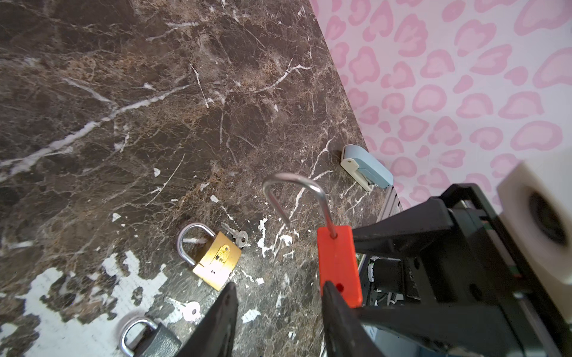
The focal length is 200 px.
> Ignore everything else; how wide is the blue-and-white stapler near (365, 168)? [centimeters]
Roughly 6.6 centimeters
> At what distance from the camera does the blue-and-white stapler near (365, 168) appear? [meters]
Roughly 0.456 meters
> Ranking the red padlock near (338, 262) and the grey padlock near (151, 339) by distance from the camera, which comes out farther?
The grey padlock
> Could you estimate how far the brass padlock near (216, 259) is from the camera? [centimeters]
Roughly 22.0 centimeters
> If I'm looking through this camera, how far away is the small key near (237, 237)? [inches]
Roughly 10.2 inches
